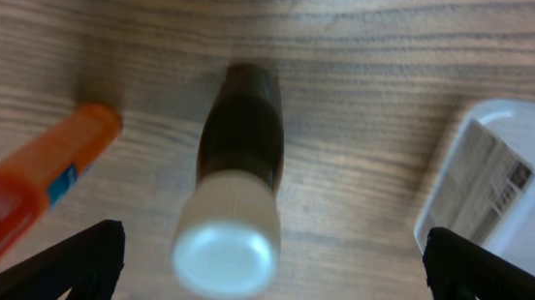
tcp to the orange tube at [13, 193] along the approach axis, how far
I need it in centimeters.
2.1 cm.
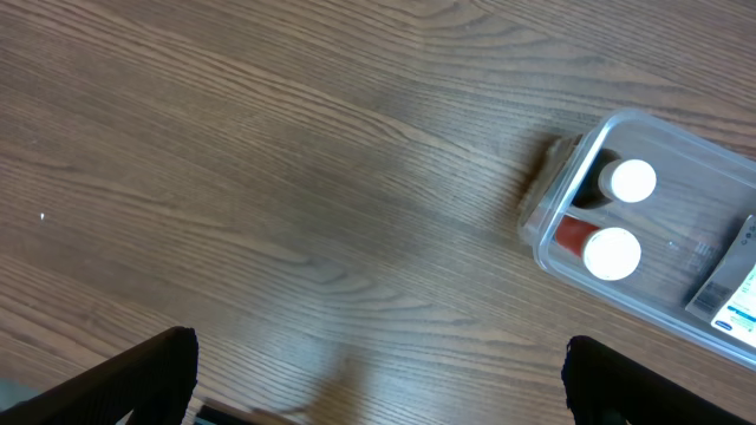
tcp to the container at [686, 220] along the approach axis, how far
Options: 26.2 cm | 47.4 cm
26.2 cm
